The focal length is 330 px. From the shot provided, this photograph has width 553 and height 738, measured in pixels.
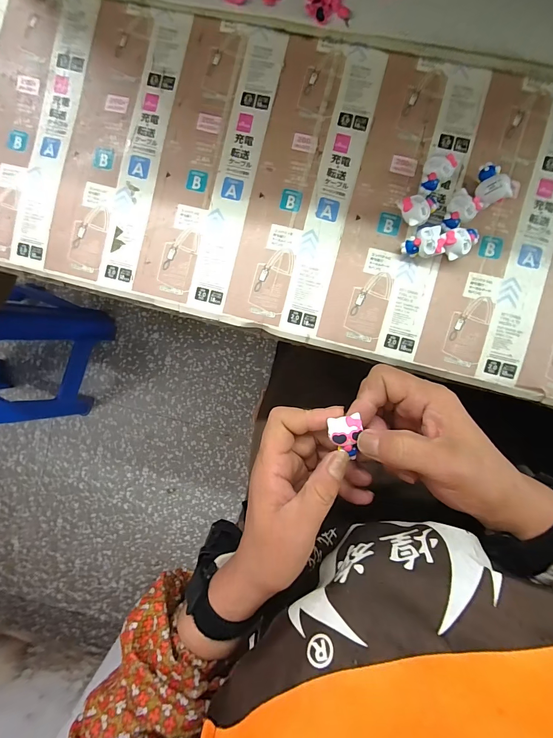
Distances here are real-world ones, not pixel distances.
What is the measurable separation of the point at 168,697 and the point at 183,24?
0.580 meters

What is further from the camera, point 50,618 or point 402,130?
point 50,618

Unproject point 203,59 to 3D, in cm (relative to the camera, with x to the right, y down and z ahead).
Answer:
(-7.1, -29.9, 31.5)

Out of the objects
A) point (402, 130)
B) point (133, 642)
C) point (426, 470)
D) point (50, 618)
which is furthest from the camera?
point (50, 618)

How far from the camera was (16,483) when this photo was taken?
1156mm

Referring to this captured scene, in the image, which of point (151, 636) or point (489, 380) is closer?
point (151, 636)

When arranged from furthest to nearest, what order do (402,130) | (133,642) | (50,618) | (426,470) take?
1. (50,618)
2. (402,130)
3. (133,642)
4. (426,470)

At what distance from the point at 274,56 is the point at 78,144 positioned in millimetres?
211

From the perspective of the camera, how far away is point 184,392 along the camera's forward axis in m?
1.075

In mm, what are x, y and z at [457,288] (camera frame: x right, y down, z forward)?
(172, -76, 309)

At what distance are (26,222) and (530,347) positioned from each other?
20.04 inches

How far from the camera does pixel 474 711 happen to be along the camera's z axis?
0.150m

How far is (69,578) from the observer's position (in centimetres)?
115.0

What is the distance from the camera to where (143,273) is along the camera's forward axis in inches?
12.89

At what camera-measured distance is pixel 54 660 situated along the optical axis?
3.296ft

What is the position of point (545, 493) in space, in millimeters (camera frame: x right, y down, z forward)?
(186, 86, 226)

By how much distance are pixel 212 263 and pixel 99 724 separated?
0.399 m

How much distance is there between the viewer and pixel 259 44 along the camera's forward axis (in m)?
0.312

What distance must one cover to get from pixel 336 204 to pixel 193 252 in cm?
14.6

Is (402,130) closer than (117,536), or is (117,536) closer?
(402,130)

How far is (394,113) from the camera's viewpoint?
305 mm

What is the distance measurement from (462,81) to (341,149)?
0.407 feet

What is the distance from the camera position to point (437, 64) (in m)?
0.300
